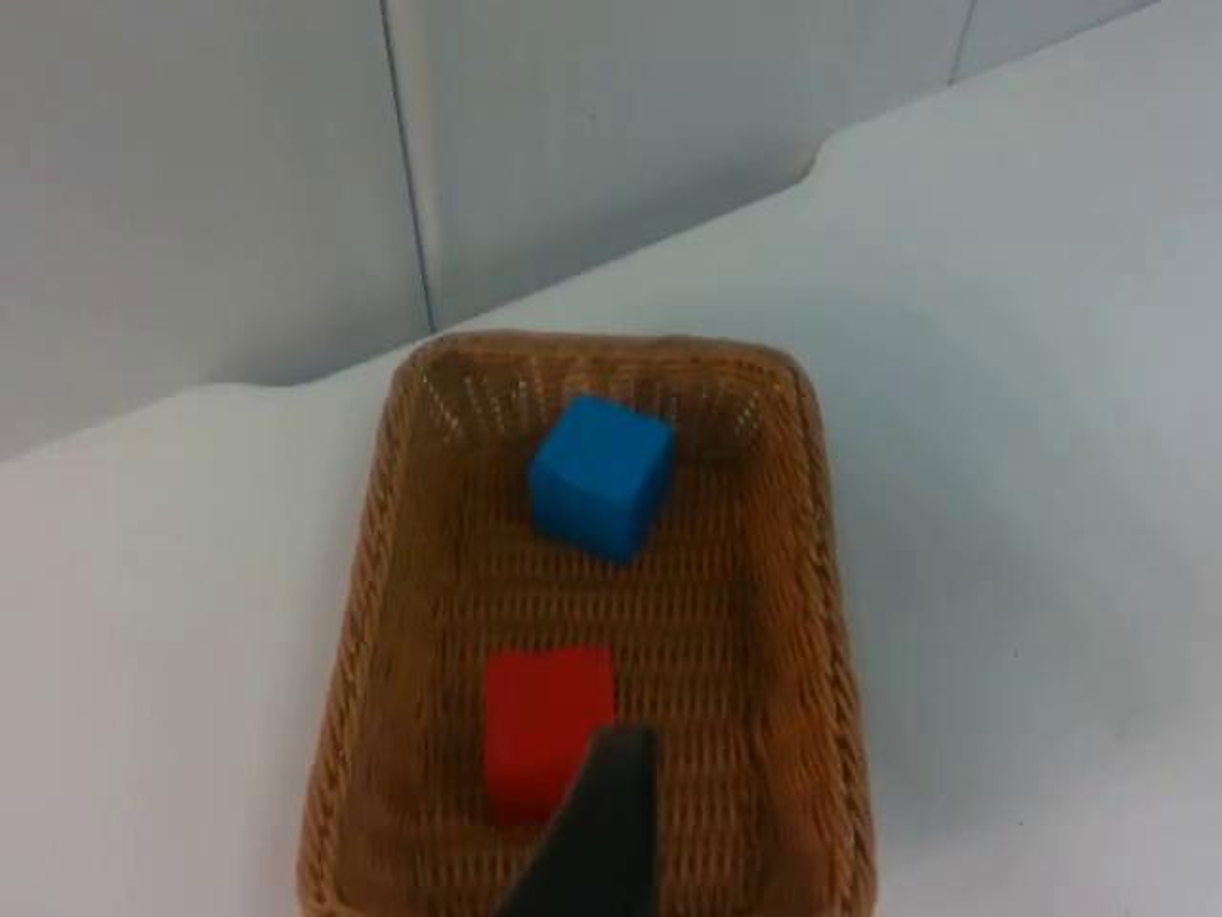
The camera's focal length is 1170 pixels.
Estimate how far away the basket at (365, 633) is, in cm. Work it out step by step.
Actual span ≈ 19.4 cm
Edge pixels: (344, 624), (842, 624)
Span in the image = 842 - 344 = 498 px
Distance from the camera = focal length * actual span / span in the image = 1170 * 19.4 / 498 = 45.6 cm
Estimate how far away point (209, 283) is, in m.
0.577
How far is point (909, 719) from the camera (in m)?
0.505
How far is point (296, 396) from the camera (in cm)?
61.5
